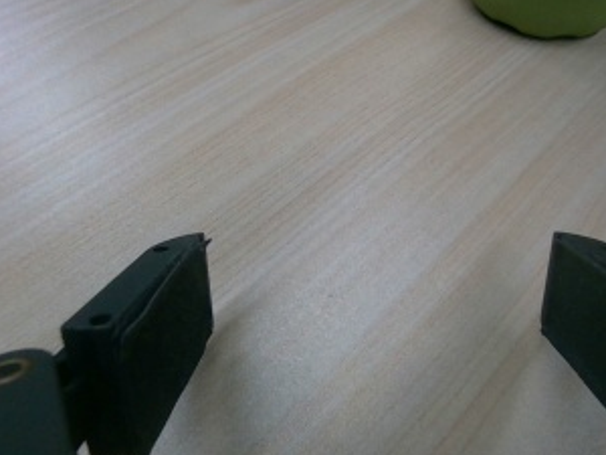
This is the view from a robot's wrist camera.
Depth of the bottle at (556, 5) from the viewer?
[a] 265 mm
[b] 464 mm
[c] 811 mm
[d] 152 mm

d

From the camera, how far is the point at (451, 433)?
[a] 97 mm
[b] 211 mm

a

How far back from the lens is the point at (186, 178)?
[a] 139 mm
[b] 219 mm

a

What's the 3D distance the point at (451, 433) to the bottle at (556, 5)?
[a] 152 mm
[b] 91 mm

a

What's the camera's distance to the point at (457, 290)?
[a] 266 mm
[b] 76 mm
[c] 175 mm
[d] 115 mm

d

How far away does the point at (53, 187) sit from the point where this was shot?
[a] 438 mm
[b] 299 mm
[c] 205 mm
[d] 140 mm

d

